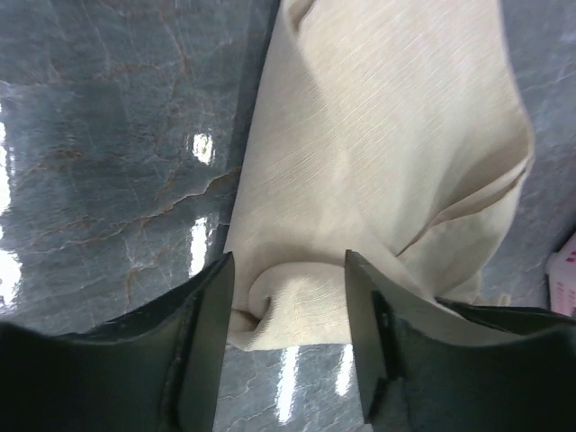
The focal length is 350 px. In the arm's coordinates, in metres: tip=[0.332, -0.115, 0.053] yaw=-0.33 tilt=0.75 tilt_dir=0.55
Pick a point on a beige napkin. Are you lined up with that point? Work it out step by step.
Beige napkin: pixel (389, 152)
Going straight down, the gripper lands at: (251, 233)
Gap right in the picture ≈ 0.094 m
Gap up in the picture ≈ 0.033 m
Picture right, in the arm's axes = (cos(yaw), sin(yaw)) = (cos(-0.33), sin(-0.33)) = (0.946, -0.324)
Picture up, in the arm's axes = (-sin(yaw), cos(yaw)) = (0.324, 0.946)
Move = gap right × picture right + gap up × picture up = 0.094 × (0.946, -0.324) + 0.033 × (0.324, 0.946) = (0.100, 0.001) m
Target = tip + move = (0.332, -0.115) + (0.100, 0.001) = (0.432, -0.114) m
Length of the move = √(0.100² + 0.001²) = 0.100 m
Lined up (within 0.02 m)? 0.100 ≥ 0.02, so no
